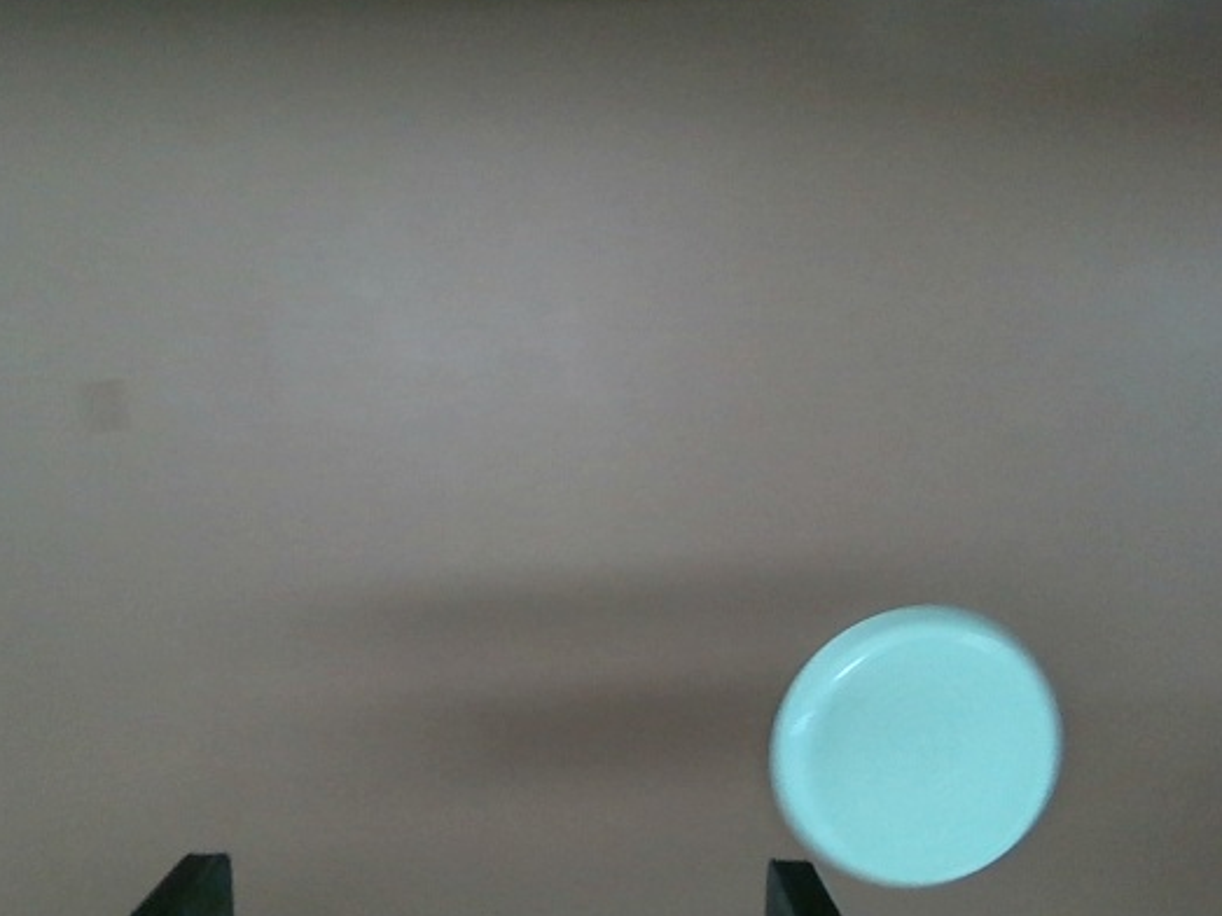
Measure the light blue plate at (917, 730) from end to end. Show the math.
True size ≈ 17.7 cm
Edge pixels: (772, 746), (1059, 746)
Apparent size = 1059 - 772 = 287 px
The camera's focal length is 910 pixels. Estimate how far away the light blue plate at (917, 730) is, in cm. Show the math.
Distance from the camera = focal length × true size / apparent size = 910 × 17.7 / 287 = 56.1 cm
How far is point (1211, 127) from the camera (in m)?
0.544
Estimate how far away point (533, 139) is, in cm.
52.5
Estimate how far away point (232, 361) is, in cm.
53.0
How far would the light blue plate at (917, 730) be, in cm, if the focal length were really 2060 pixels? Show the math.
Distance from the camera = focal length × true size / apparent size = 2060 × 17.7 / 287 = 127.0 cm
